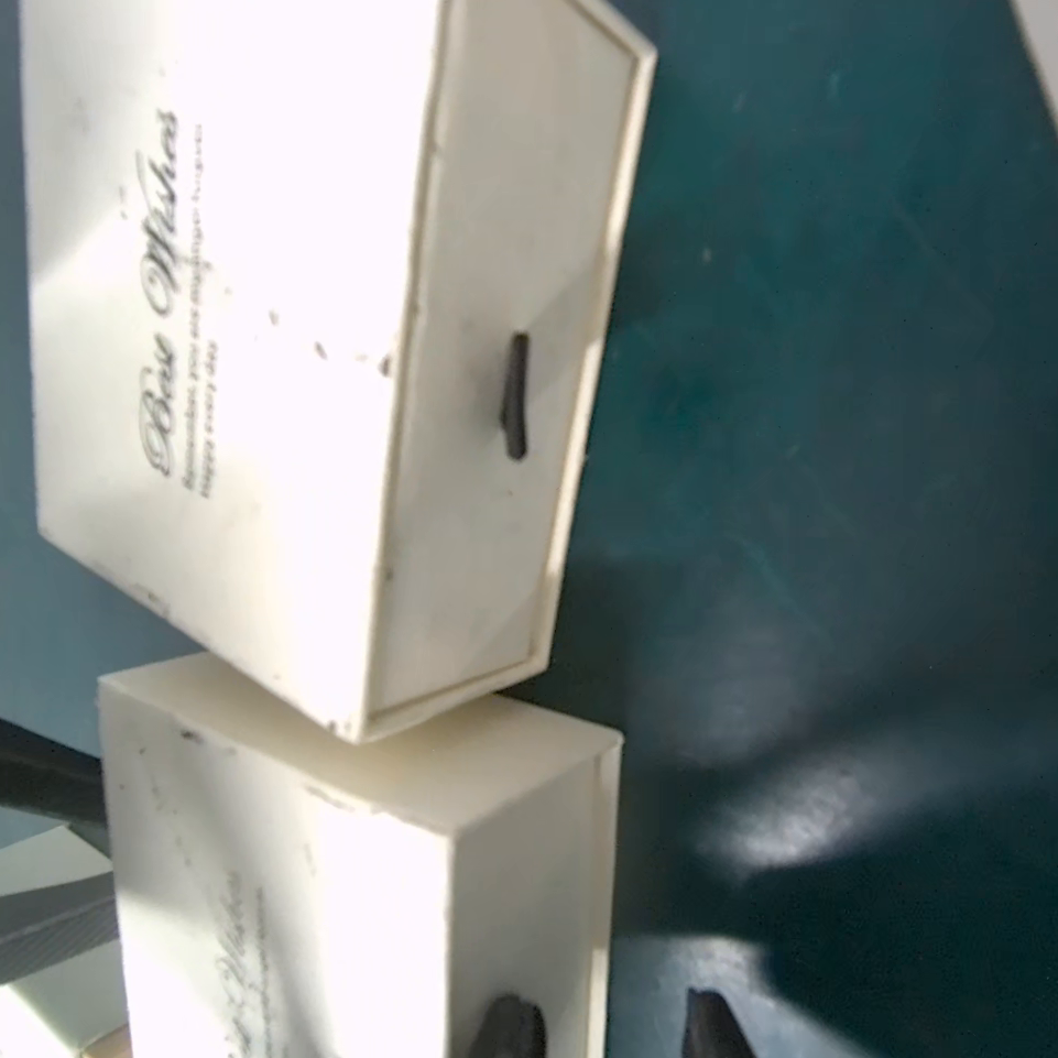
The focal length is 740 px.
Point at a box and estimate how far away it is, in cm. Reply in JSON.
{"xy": [347, 889], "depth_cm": 9.0}
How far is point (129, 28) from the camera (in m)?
0.089
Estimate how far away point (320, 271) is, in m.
0.079
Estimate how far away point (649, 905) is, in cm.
11.1
